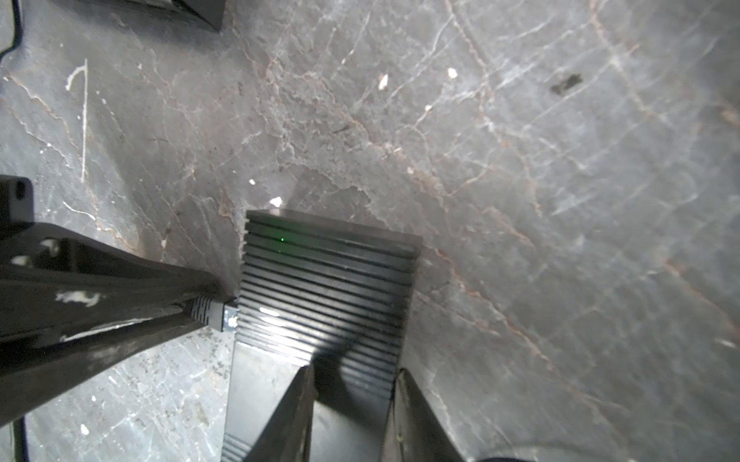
[request] Can you tell how far point column 510, row 121 is from the camera? A rough figure will do. Reply in plain English.
[reply] The camera's distance to point column 510, row 121 comes out to 10 centimetres.
[request] Is the switch @ column 324, row 296 more than 20 centimetres from where the picture was taken? Yes or no?
[reply] No.
[request] How much farther into the scene does point column 79, row 36 lie than point column 300, row 360? A rough figure will do. Reply in plain English.
[reply] Subtracting the depth of point column 300, row 360 from that of point column 79, row 36 gives 6 centimetres.
[request] Looking at this photo, is point column 404, row 312 or point column 275, row 156 farther from where the picture was taken? Reply in plain English.
[reply] Checking point column 404, row 312 against point column 275, row 156, the farther from the camera turns out to be point column 275, row 156.
